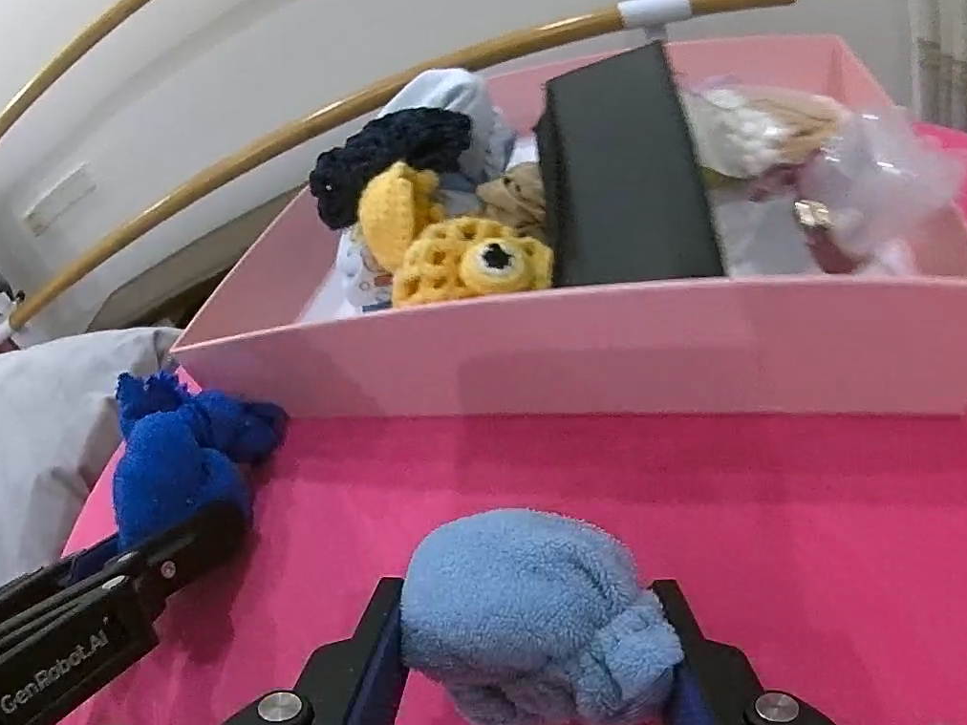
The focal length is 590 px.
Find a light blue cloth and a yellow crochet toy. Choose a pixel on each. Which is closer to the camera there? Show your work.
Light blue cloth: at (527, 613), depth ≈ 9.2 cm
Yellow crochet toy: at (395, 207), depth ≈ 18.8 cm
Comparison: 9.2 < 18.8
Answer: light blue cloth
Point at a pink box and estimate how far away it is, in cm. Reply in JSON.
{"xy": [782, 341], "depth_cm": 13.3}
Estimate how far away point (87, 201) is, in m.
1.261
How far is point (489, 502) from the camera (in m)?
0.168
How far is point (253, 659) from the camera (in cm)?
16.0
